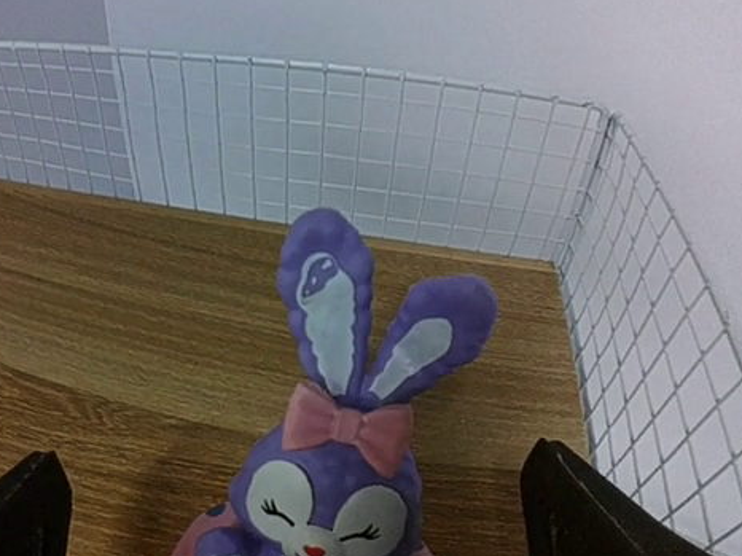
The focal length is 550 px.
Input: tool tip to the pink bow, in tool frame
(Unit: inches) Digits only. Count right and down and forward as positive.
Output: [0.6, -0.6, 0.0]
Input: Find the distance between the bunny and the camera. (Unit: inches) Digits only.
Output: 3.4
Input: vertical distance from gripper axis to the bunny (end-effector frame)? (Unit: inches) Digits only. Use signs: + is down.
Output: -0.3
